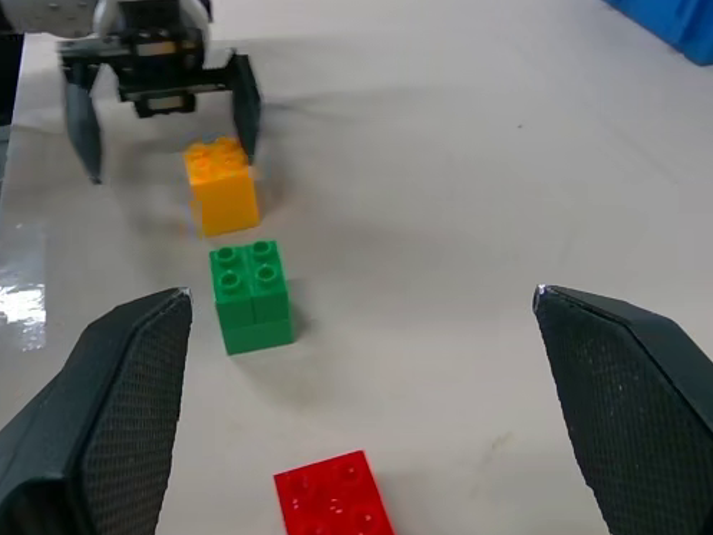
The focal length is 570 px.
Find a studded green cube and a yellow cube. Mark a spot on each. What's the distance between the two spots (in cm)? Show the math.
Studded green cube: pixel (248, 276), depth ≈ 23.2 cm
Yellow cube: pixel (220, 171), depth ≈ 28.6 cm
Offset across the image ≈ 5.4 cm
Depth offset = 28.6 − 23.2 = 5.4 cm
Straight-line distance = √(offset across the image² + depth offset²) = √(5.4² + 5.4²) = 7.6 cm
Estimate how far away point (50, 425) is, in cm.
6.3
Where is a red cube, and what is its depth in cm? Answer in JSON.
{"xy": [337, 525], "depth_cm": 16.0}
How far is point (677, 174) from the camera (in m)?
0.330
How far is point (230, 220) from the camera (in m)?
0.303
